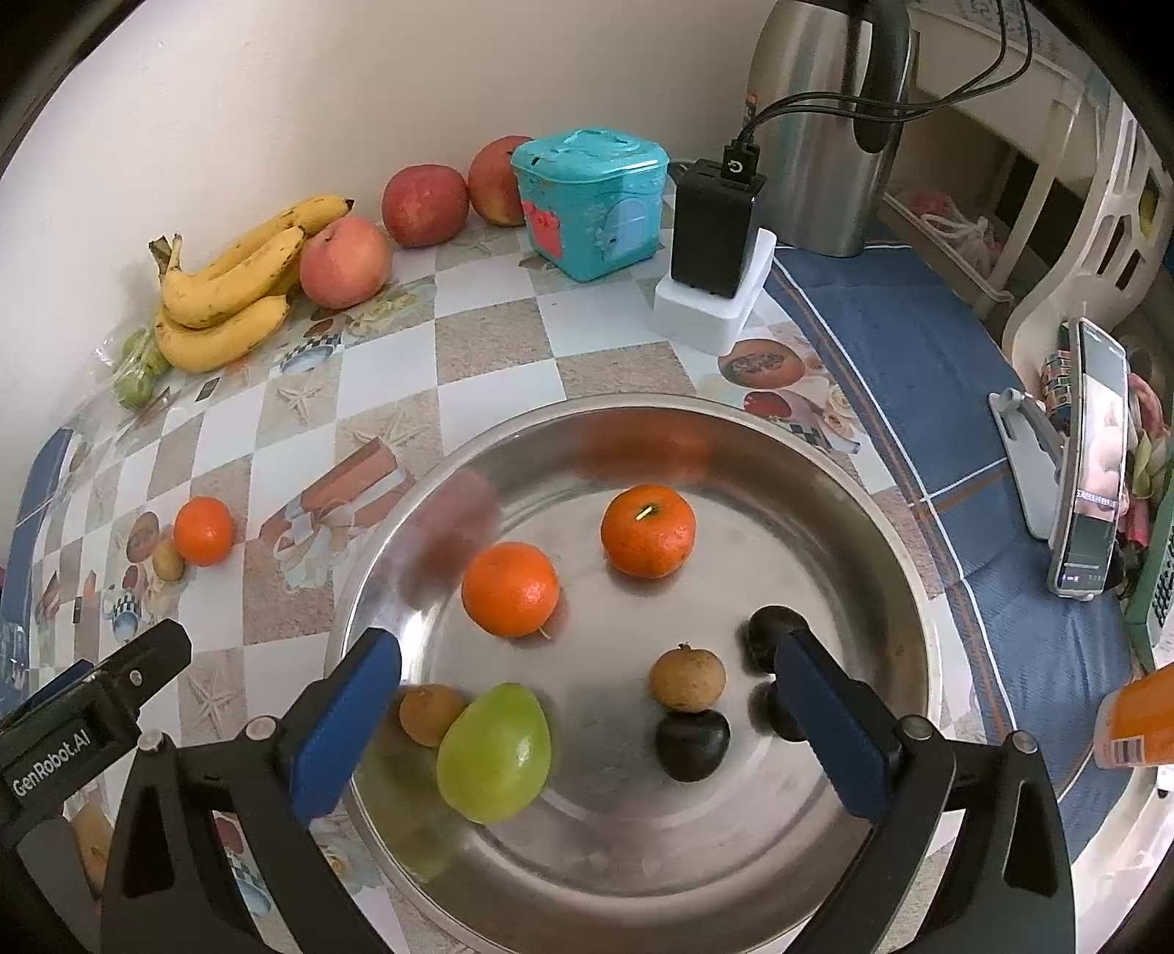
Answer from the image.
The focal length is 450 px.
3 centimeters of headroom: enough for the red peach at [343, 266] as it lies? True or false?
false
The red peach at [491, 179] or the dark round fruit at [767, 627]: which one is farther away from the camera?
red peach
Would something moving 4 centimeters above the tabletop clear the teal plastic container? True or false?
false
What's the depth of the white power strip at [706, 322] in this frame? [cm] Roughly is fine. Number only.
22
